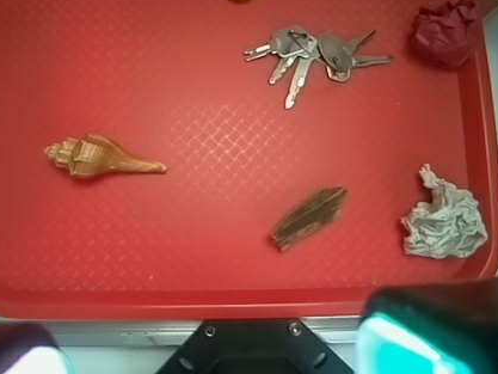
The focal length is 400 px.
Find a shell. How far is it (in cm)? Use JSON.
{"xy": [99, 159], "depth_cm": 26.8}
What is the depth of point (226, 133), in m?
0.298
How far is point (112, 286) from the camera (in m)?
0.286
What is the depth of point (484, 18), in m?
0.299
